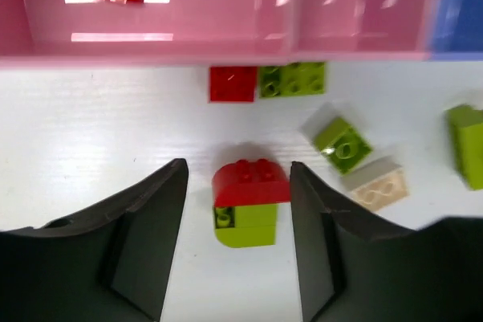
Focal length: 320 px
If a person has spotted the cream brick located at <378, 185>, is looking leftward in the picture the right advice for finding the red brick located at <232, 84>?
yes

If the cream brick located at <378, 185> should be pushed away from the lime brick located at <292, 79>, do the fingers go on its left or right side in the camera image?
left

